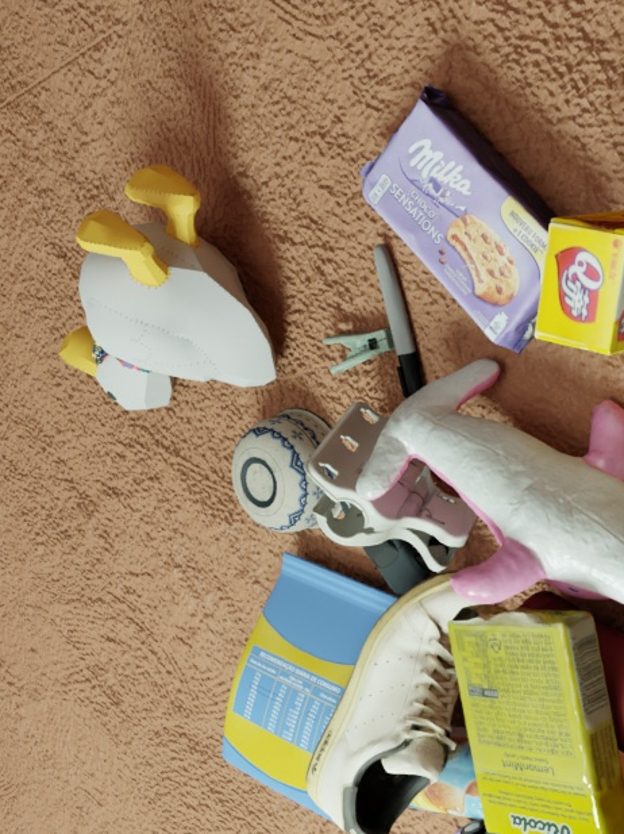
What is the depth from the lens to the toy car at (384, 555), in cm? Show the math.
Edge pixels: (344, 502), (407, 592)
True size parallel to the image plane ≈ 9.6 cm
Apparent size = √((407 - 344)² + (592 - 502)²) = 110 px
Focal length ≈ 1240 px
Distance = focal length · true size / apparent size = 1240 · 9.6 / 110 = 108.2 cm
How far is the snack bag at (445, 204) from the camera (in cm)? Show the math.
Edge pixels: (371, 160), (530, 341)
True size parallel to the image plane ≈ 18.3 cm
Apparent size = √((530 - 371)² + (341 - 160)²) = 241 px
Distance = focal length · true size / apparent size = 1240 · 18.3 / 241 = 94.2 cm
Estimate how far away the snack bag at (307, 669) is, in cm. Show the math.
Edge pixels: (336, 573), (267, 786)
True size parallel to the image plane ≈ 20.7 cm
Apparent size = √((336 - 267)² + (786 - 573)²) = 224 px
Distance = focal length · true size / apparent size = 1240 · 20.7 / 224 = 114.6 cm
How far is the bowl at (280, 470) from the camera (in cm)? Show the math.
Edge pixels: (284, 410), (284, 532)
True size parallel to the image plane ≈ 11.2 cm
Apparent size = 532 - 410 = 122 px
Distance = focal length · true size / apparent size = 1240 · 11.2 / 122 = 113.8 cm
